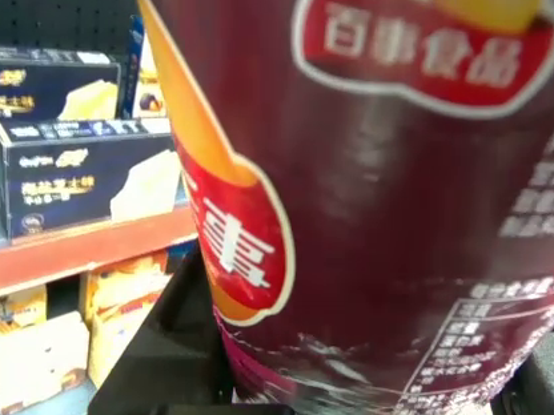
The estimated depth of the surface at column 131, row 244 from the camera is 18.7 inches.
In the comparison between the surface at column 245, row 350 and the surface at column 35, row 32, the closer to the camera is the surface at column 245, row 350.
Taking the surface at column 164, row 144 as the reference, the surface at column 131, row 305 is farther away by 8.9 inches.
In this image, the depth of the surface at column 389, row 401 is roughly 2.7 inches.
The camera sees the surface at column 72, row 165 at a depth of 15.6 inches.
